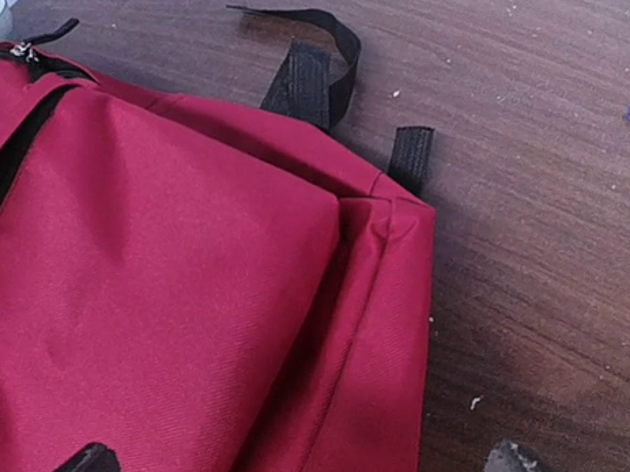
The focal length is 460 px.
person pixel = Can't see any person.
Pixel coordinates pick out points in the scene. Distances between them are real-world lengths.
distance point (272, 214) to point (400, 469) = 10.6 cm.
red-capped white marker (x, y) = No red-capped white marker visible.
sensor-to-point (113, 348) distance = 16.3 cm.
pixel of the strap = (313, 59)
